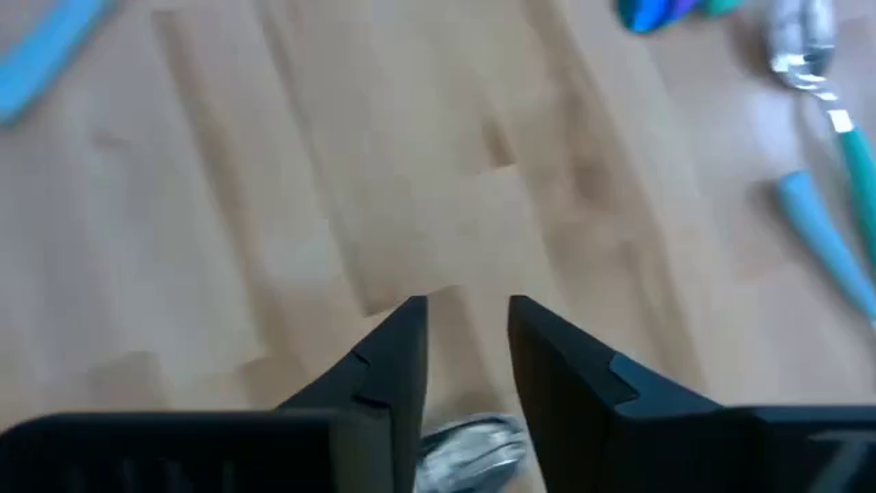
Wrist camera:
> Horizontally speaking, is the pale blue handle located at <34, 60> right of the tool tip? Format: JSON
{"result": false}
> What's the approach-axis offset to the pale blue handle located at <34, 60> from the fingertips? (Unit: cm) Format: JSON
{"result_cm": 9.4}
